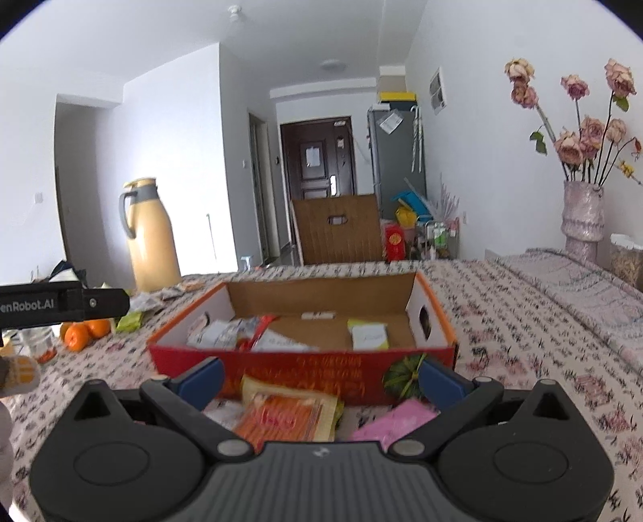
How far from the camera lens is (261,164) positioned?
3889 millimetres

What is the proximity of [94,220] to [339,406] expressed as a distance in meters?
4.08

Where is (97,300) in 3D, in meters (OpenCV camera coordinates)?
(-0.129, 0.006, 0.136)

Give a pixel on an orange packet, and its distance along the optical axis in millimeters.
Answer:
(281, 418), 225 millimeters

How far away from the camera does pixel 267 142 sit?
12.723ft

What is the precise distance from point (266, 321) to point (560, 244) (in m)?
1.03

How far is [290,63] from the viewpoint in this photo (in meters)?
3.04

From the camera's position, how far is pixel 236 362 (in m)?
0.28

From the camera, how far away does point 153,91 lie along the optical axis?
2364 millimetres

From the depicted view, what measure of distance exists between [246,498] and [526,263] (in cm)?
80.8

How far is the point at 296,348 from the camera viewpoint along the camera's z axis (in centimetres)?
36.1

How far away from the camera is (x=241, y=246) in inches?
121.25

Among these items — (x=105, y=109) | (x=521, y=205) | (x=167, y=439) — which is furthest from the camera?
(x=105, y=109)

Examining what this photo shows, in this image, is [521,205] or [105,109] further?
[105,109]

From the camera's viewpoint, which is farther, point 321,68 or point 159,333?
point 321,68

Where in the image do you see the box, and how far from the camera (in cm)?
(302, 361), 26.5 cm

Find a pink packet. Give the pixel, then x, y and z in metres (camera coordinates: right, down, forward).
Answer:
(394, 426), at (0.057, 0.108, 0.217)

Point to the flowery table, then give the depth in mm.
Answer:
[523,341], 346 mm

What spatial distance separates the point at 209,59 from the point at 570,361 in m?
3.48

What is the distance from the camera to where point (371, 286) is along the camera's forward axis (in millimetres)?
467

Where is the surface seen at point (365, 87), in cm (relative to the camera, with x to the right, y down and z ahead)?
(65.6, -310.3, 377.9)

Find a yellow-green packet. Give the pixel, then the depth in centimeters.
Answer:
(369,335), 37.4 centimeters
